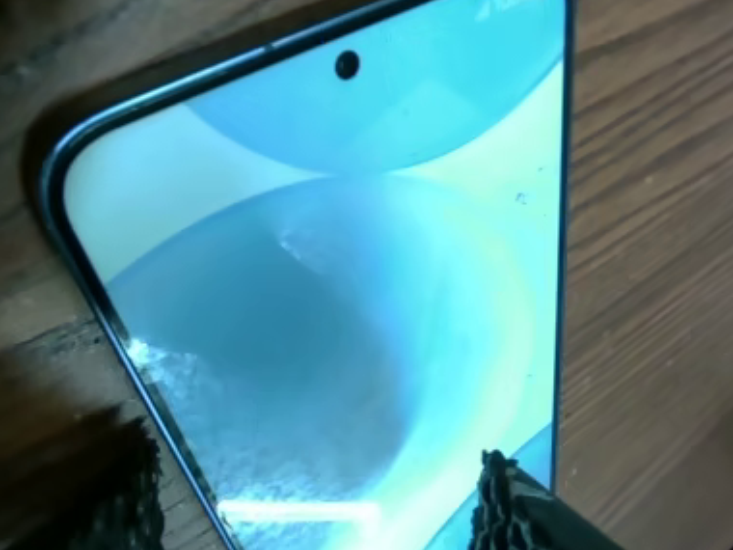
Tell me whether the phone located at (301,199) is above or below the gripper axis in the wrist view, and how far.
Moving 4.4 cm up aligns it.

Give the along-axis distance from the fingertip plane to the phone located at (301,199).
Still 0.8 cm.

